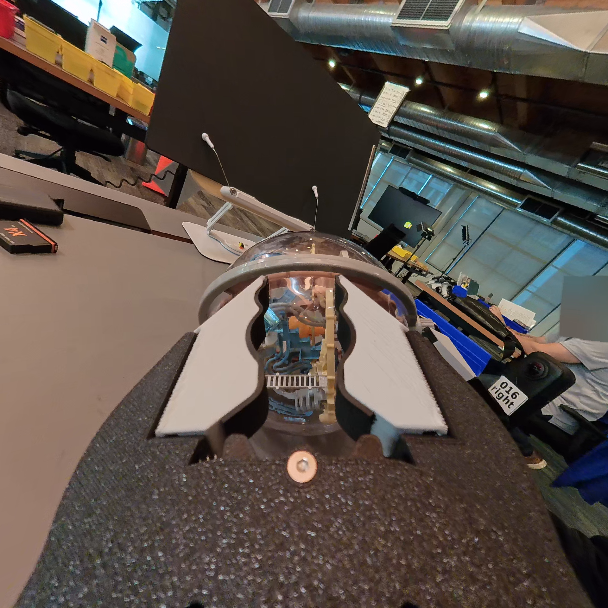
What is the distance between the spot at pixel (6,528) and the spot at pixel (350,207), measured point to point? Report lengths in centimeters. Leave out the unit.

67.8

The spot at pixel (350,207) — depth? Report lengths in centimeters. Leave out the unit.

64.0

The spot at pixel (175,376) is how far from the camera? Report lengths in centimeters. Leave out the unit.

7.6

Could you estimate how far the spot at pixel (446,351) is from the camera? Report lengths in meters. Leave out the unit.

0.247

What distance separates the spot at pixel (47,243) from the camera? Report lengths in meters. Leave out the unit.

0.301

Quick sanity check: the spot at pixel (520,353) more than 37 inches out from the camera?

yep

